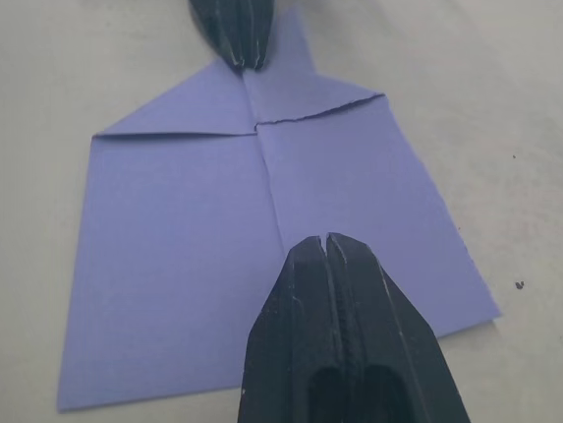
- So how far is the spot at pixel (106, 186) from the spot at pixel (186, 99) (m)? Digits only.
= 0.040
- Work out which of the spot at pixel (61, 378) and the sheet located at (176, 229) is closer to the camera.
= spot at pixel (61, 378)
- How much deeper does the spot at pixel (459, 24) sit in the image than the spot at pixel (463, 253) (m)? Digits only.
= 0.061
- What depth would a depth sensor at the camera report for the spot at pixel (85, 230) (m)? Digits only.
= 0.102
- Range to the spot at pixel (106, 186) (m)? Digits only.
= 0.109
- the depth at the spot at pixel (195, 246) (m)? Digits only.
= 0.103
- What's the depth to the spot at pixel (186, 99) (m)? Digits only.
= 0.128
- Determine the distance from the sheet located at (176, 229) to the spot at pixel (459, 24). I need it in m. Digits only.
= 0.158
